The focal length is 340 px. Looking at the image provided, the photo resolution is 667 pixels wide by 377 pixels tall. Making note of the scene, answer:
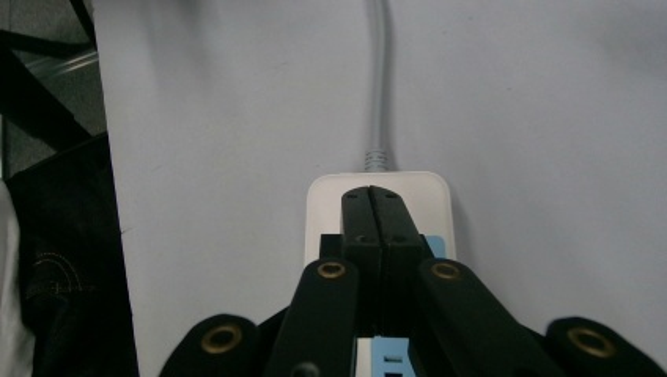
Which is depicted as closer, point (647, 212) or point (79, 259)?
point (647, 212)

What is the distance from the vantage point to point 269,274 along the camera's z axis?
0.19 meters

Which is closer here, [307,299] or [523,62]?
[307,299]

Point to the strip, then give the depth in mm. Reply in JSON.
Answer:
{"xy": [323, 208], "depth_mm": 170}

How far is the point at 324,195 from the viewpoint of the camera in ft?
0.56

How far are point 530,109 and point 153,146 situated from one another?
0.24m

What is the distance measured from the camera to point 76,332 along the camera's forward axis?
0.30 m

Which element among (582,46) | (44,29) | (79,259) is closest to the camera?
(582,46)

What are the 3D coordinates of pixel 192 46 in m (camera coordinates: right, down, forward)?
(-0.105, -0.108, 0.255)

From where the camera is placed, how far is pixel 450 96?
0.21 m

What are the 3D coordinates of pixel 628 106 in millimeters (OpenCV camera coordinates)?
(167, -47, 191)

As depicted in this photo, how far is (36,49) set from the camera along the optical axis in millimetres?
1130

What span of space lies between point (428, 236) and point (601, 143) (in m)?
0.12

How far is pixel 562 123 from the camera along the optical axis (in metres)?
0.19

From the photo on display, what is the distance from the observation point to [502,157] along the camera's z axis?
193mm

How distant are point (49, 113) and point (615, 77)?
0.61m

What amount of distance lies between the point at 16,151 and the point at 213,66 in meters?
1.16

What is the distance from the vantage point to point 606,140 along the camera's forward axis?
0.19 m
